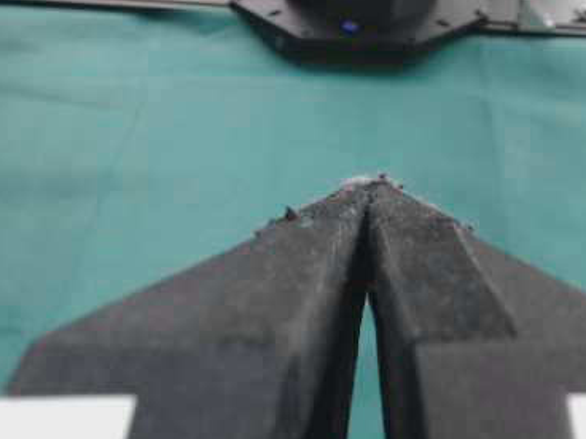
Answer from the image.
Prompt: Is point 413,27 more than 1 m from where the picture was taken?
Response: nope

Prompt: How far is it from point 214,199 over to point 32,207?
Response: about 0.096 m

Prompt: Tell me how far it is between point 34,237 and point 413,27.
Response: about 0.297 m

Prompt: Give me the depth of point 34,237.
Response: about 0.531 m

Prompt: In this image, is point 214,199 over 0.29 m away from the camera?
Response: yep

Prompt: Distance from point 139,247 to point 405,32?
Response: about 0.256 m

